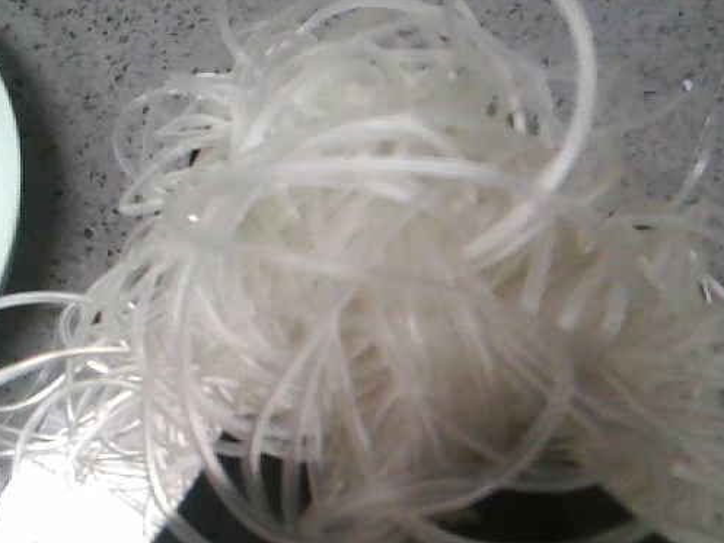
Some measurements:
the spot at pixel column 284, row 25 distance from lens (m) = 0.240
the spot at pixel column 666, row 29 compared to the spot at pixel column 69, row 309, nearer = spot at pixel column 69, row 309
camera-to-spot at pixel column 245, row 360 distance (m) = 0.116
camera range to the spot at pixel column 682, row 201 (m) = 0.225
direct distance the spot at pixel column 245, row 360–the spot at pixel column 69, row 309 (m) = 0.106
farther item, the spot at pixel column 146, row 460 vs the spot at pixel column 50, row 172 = spot at pixel column 50, row 172
